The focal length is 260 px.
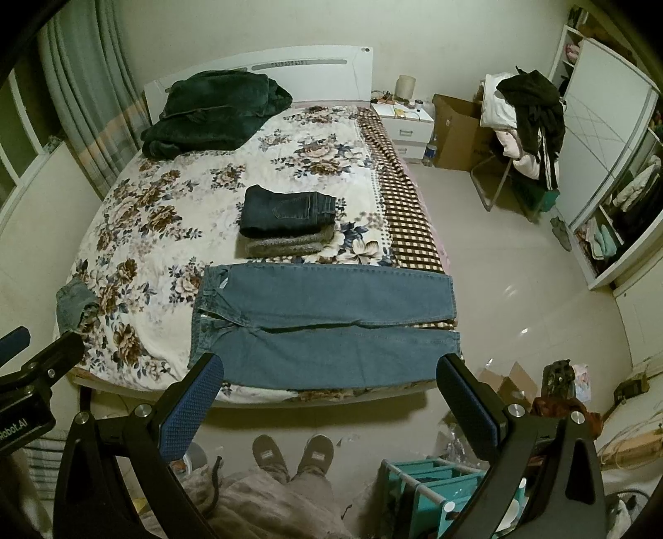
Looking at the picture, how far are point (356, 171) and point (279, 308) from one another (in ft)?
2.341

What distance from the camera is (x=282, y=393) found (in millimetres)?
670

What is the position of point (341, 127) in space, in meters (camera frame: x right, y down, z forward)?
(0.064, -0.908, 1.307)

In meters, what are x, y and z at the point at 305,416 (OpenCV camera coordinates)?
(-0.110, 0.603, 1.016)

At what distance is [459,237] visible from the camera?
1.563 m

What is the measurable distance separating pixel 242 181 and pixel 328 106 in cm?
96.2

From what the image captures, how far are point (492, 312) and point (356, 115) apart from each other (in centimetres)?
149.5

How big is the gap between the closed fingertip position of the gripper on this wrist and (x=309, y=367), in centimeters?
59.4

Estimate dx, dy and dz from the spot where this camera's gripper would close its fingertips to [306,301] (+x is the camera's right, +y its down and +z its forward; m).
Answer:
(-0.073, 0.024, 0.631)

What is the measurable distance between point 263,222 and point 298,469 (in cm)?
101.5

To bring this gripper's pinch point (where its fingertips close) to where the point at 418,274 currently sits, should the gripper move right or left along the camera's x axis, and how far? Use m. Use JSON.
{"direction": "right", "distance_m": 0.286}

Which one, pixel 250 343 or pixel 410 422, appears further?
pixel 410 422

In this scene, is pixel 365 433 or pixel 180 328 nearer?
pixel 180 328

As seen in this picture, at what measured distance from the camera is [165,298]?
75.1 cm

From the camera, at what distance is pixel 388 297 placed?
0.767m

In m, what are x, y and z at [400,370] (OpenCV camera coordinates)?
(0.201, 0.257, 0.681)

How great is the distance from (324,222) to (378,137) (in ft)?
2.747

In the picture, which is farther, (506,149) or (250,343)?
(506,149)

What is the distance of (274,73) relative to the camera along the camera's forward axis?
1.319 metres

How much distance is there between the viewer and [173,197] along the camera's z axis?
98.4 centimetres

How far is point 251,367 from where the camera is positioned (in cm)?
67.7

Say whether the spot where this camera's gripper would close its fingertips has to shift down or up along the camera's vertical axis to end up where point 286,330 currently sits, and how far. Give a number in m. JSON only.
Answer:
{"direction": "down", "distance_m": 0.107}

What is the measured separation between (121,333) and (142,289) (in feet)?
0.625

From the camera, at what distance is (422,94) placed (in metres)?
1.626

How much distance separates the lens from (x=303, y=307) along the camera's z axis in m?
0.753
